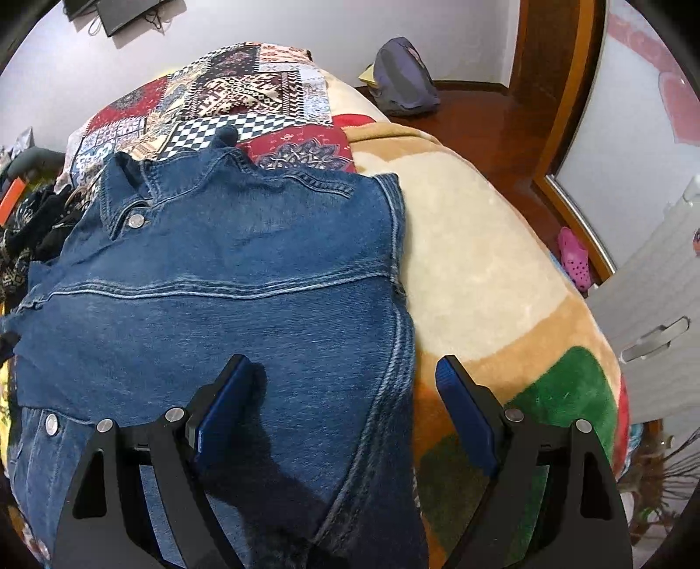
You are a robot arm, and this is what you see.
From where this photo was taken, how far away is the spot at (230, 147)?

Approximately 230 millimetres

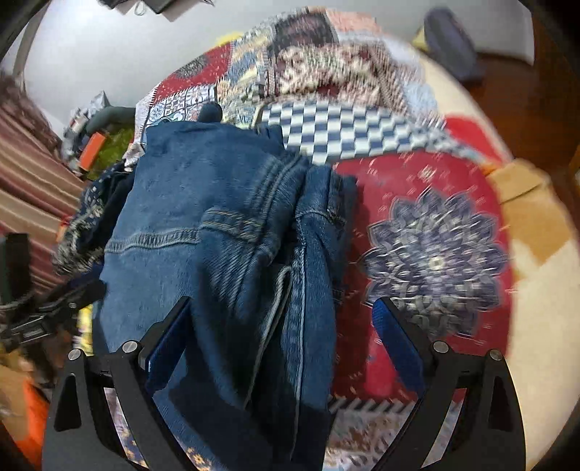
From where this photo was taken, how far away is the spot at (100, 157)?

Approximately 1074 millimetres

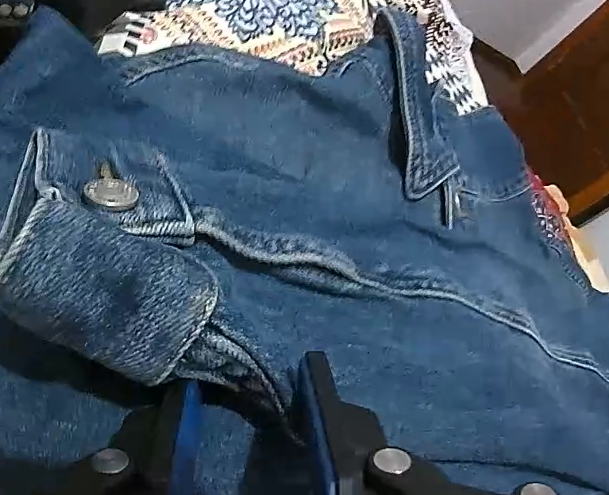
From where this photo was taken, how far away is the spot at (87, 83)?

Approximately 158 millimetres

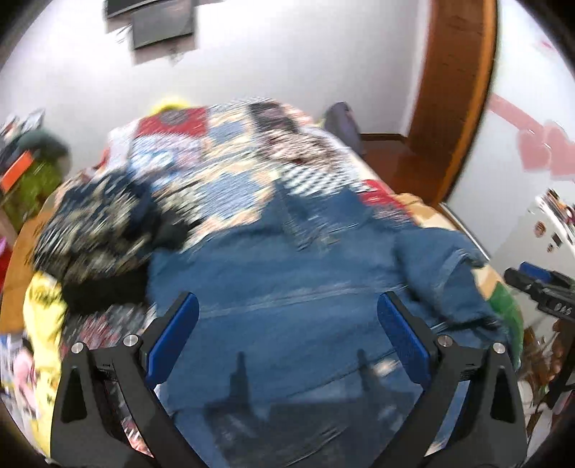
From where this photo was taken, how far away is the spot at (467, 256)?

Approximately 228 millimetres

